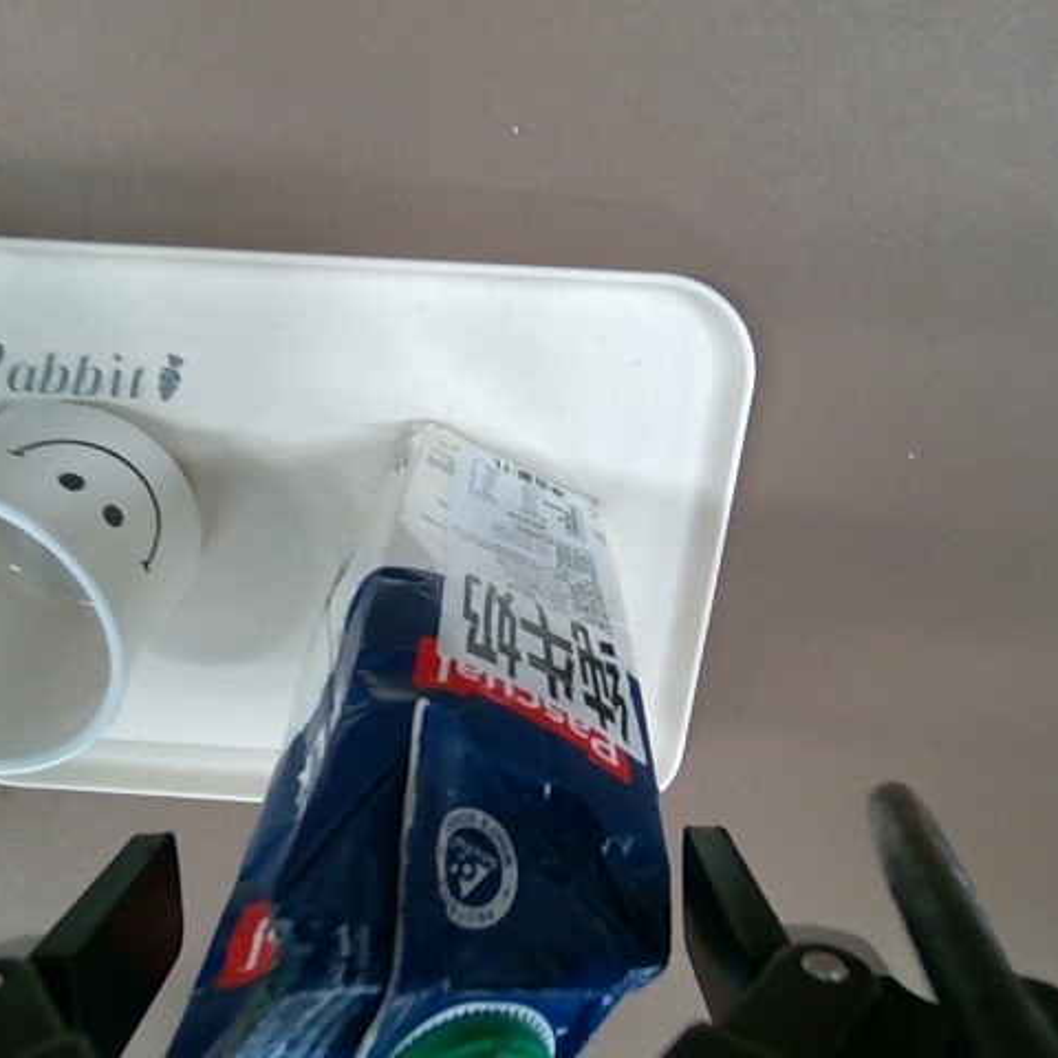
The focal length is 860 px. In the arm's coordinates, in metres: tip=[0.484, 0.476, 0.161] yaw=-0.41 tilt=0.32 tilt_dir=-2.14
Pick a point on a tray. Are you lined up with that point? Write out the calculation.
Tray: at (441, 331)
Going straight down, the gripper lands at: (475, 513)
Error right in the picture ≈ -0.010 m
Error up in the picture ≈ 0.065 m
Picture right, in the arm's axes = (cos(yaw), sin(yaw)) = (cos(-0.41), sin(-0.41)) = (0.917, -0.399)
Picture up, in the arm's axes = (-sin(yaw), cos(yaw)) = (0.399, 0.917)
Move = error right · picture right + error up · picture up = -0.010 · (0.917, -0.399) + 0.065 · (0.399, 0.917) = (0.017, 0.064) m
Goal = tip + move = (0.484, 0.476) + (0.017, 0.064) = (0.501, 0.540) m
Length of the move = √(0.017² + 0.064²) = 0.066 m
Lined up (within 0.02 m)? 0.066 ≥ 0.02, so no
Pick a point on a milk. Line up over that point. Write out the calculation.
Milk: at (472, 796)
Going straight down, the gripper lands at: (475, 513)
Error right in the picture ≈ 0.008 m
Error up in the picture ≈ 0.023 m (measured parallel to the ground, though from here the point appears below the landing spot)
Picture right, in the arm's axes = (cos(yaw), sin(yaw)) = (cos(-0.41), sin(-0.41)) = (0.917, -0.399)
Picture up, in the arm's axes = (-sin(yaw), cos(yaw)) = (0.399, 0.917)
Move = error right · picture right + error up · picture up = 0.008 · (0.917, -0.399) + 0.023 · (0.399, 0.917) = (0.017, 0.018) m
Goal = tip + move = (0.484, 0.476) + (0.017, 0.018) = (0.501, 0.494) m
Length of the move = √(0.017² + 0.018²) = 0.025 m
Lined up before moving (within 0.02 m)? 0.025 ≥ 0.02, so no
